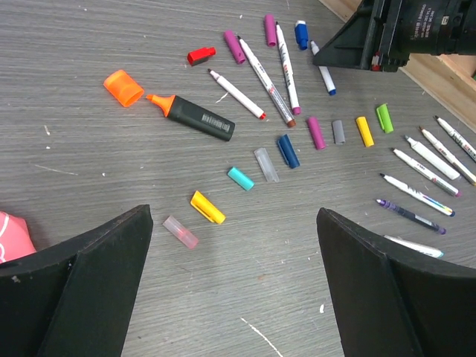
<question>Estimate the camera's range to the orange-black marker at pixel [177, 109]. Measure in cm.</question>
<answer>30.8 cm.</answer>
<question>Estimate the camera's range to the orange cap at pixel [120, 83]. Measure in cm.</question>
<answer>29.5 cm.</answer>
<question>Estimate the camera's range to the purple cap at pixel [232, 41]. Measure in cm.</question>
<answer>35.7 cm.</answer>
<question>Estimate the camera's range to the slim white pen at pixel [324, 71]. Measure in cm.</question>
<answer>40.0 cm.</answer>
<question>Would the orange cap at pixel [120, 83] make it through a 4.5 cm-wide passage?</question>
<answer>Yep.</answer>
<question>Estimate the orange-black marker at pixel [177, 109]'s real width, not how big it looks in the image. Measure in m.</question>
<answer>0.025 m.</answer>
